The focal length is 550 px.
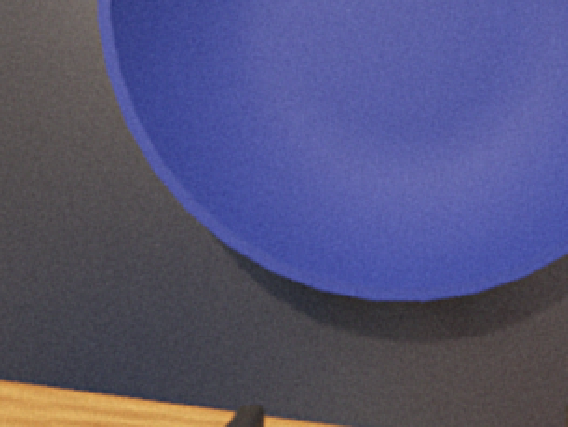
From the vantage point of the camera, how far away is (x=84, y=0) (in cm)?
17.0

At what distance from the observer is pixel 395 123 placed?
0.495ft

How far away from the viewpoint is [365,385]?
16.3 centimetres

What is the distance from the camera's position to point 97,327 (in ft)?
0.582

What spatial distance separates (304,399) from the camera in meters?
0.167

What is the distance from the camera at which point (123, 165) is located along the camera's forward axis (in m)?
0.172

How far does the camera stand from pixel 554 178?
0.438 feet

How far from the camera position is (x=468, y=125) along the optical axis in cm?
14.7

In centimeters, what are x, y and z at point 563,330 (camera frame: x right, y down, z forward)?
(8.1, 3.5, 15.0)

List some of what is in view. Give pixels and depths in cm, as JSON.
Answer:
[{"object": "bowl", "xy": [405, 55], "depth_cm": 14.9}]
